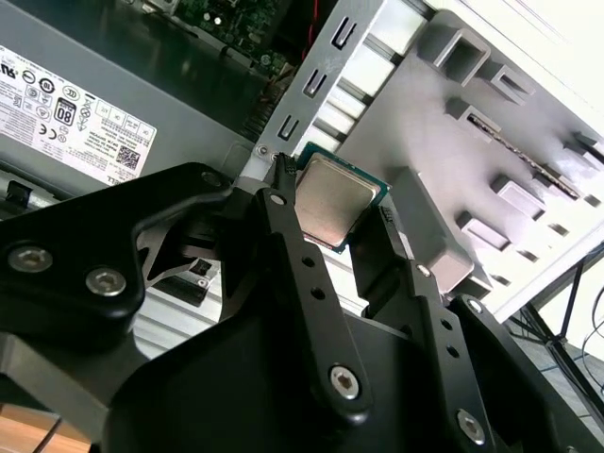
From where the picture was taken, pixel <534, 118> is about 32.1 centimeters away.
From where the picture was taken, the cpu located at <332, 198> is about 14.7 centimeters away.
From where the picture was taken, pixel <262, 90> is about 26.9 centimeters away.
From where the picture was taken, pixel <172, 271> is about 10.6 centimeters away.
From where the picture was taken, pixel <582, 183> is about 35.0 centimeters away.
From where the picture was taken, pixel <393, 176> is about 35.3 centimeters away.
